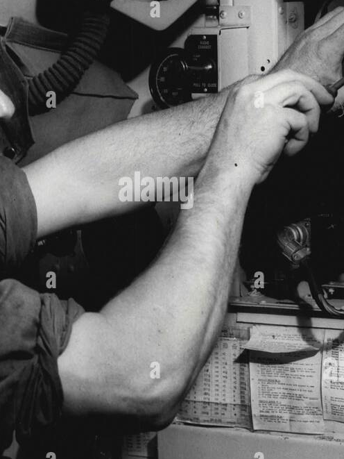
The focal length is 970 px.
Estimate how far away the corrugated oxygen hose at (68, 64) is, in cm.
209.4
